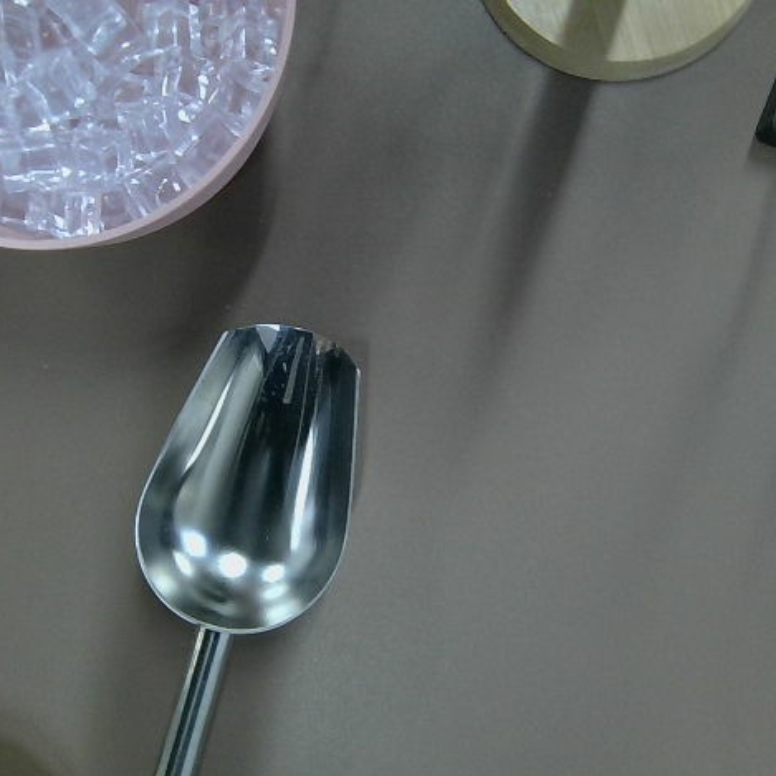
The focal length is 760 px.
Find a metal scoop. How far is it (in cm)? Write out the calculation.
Position in the image: (244, 503)
Edge pixels: (137, 548), (331, 575)
Size in the image = √((331 - 137)² + (575 - 548)²) = 196 px
Actual size ≈ 9.1 cm
Depth = focal length × actual size / size in the image = 760 × 9.1 / 196 = 35.3 cm
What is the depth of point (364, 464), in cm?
39.5
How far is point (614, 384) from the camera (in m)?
0.389
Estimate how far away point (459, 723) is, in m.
0.394
